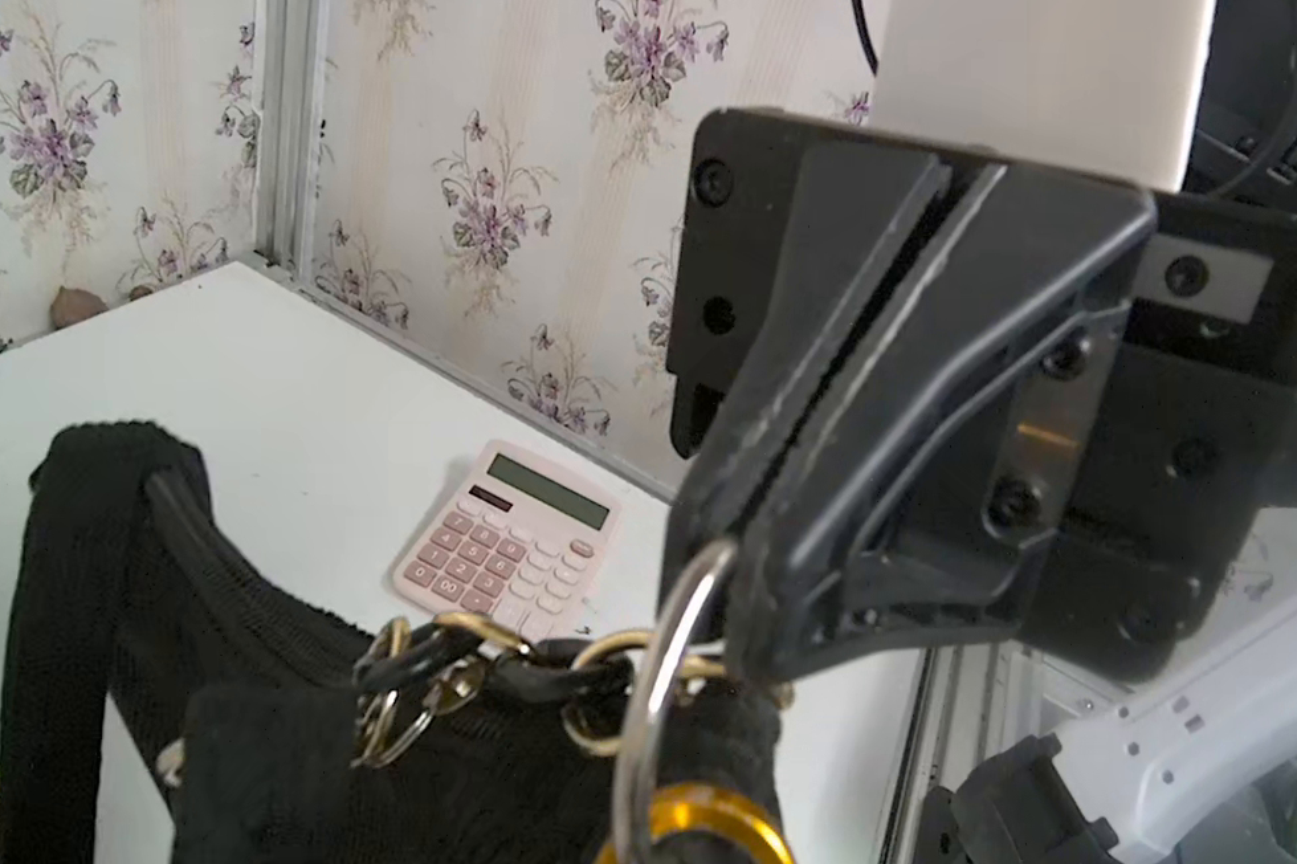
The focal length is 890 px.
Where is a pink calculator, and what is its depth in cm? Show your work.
Pixel: (504, 558)
Edges: (436, 515), (595, 574)
Apparent size = √((595 − 436)² + (574 − 515)²) = 170 px
True size ≈ 12.0 cm
Distance from the camera = focal length × true size ÷ apparent size = 890 × 12.0 ÷ 170 = 62.8 cm
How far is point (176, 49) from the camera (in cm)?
71.7
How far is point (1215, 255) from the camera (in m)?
0.124
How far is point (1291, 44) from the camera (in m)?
0.159
